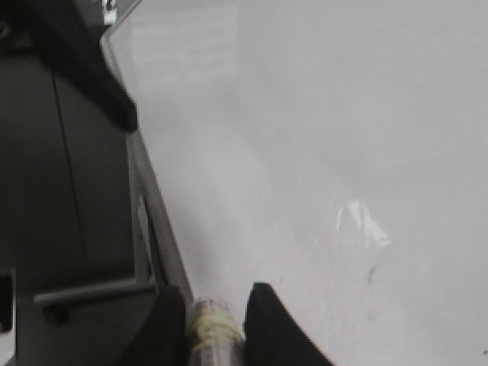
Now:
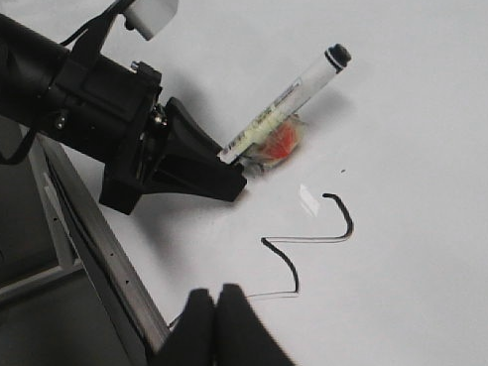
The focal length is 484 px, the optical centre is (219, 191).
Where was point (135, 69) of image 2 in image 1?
moved
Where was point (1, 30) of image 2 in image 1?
moved
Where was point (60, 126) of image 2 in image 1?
moved
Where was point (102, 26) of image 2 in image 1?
moved
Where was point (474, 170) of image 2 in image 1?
out of view
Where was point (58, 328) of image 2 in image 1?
[120, 340]
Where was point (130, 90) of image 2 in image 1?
moved
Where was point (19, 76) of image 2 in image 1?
moved
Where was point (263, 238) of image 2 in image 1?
out of view
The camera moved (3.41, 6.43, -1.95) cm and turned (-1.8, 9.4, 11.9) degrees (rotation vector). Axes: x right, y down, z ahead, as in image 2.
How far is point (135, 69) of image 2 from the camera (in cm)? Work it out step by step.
Match in image 1: it moved, so can't triangulate
Depth ≈ 31.5 cm
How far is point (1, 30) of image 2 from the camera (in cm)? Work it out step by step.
Match in image 1: it moved, so can't triangulate
Depth ≈ 27.9 cm
